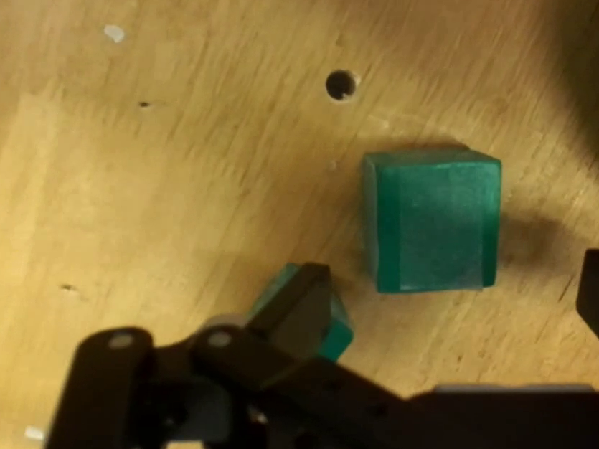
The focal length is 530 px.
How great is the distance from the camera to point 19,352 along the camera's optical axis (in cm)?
19.1

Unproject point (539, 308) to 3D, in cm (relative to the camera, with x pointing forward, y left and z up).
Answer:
(19.0, -9.1, -3.2)

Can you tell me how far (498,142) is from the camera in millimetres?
173

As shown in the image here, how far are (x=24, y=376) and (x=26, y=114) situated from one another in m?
0.09

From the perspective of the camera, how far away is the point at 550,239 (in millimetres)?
183

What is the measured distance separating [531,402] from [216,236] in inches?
4.66

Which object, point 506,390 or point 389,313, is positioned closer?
point 506,390

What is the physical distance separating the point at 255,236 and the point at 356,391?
10.2cm

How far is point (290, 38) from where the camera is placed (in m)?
0.16

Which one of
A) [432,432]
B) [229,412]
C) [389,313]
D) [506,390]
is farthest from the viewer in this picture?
[389,313]

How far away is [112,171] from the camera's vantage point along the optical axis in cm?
17.5

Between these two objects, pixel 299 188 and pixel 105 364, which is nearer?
pixel 105 364

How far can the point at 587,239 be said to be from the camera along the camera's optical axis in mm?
183

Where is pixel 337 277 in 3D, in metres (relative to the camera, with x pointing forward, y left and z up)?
(0.186, -0.014, -0.019)

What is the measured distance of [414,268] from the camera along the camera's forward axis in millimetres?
154

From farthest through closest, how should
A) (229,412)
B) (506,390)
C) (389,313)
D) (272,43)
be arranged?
(389,313), (272,43), (229,412), (506,390)

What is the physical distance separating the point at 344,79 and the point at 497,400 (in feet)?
0.37

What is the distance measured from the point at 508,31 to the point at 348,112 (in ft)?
0.19

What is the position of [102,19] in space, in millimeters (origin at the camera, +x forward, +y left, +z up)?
(163, 57, 61)

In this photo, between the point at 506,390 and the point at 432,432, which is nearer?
the point at 432,432

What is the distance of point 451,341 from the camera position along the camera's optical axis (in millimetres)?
193

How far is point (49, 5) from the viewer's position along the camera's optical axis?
0.16 meters

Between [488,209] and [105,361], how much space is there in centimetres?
10.6
